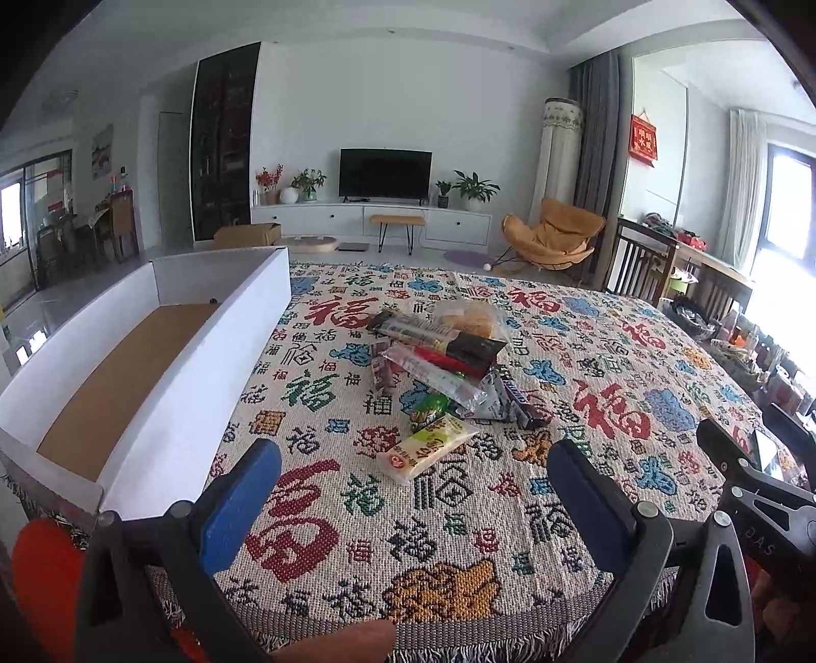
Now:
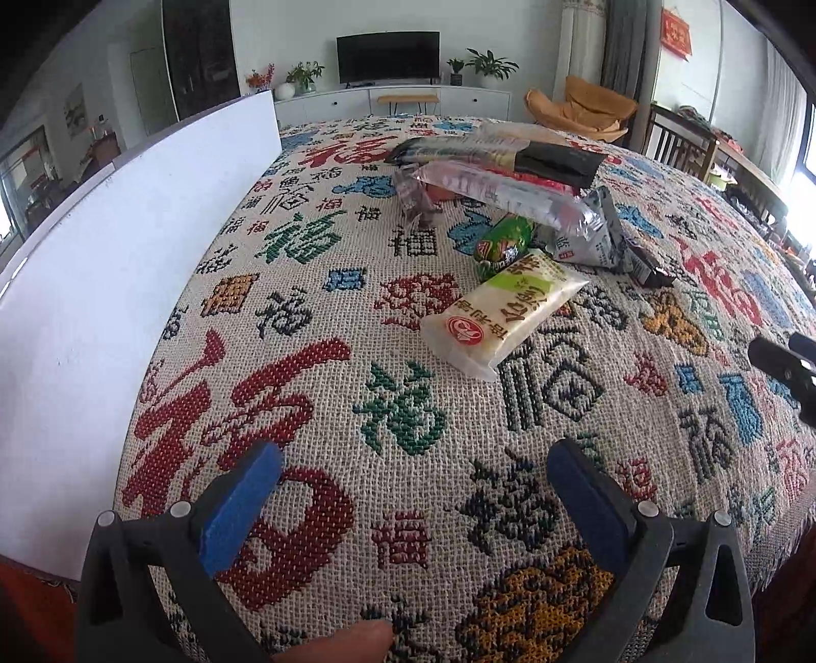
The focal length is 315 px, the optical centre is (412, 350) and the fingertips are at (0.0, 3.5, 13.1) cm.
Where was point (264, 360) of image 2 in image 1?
[294, 466]
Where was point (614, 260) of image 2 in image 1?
[503, 415]
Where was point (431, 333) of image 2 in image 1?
[380, 461]
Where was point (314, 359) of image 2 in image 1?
[321, 468]
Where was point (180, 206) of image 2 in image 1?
[232, 359]
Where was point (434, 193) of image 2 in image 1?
[395, 367]
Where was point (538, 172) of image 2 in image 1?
[460, 358]
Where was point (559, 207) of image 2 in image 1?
[460, 390]
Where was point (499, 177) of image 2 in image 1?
[431, 366]
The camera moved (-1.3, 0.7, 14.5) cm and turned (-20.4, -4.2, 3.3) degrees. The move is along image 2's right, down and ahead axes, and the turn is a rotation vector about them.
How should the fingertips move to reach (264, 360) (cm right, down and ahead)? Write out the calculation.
In image 1: (294, 466)
Lens distortion: too large to triangulate
Depth by eye ~ 13.7 cm
Right of the camera ~ -7.0 cm
Down from the camera ~ 0.5 cm
From the fingertips = (right, down, depth) - fingertips = (-7.0, 0.5, 13.7) - (0.0, 3.5, 13.1) = (-7.0, -3.0, 0.6) cm
Between the fingers? no
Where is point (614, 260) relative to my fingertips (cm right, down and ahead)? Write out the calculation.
In image 1: (503, 415)
Lens distortion: too large to triangulate
Depth by eye ~ 17.1 cm
Right of the camera ~ 13.4 cm
Down from the camera ~ -6.0 cm
From the fingertips = (right, down, depth) - fingertips = (13.4, -6.0, 17.1) - (0.0, 3.5, 13.1) = (13.4, -9.5, 4.0) cm
Between the fingers? no
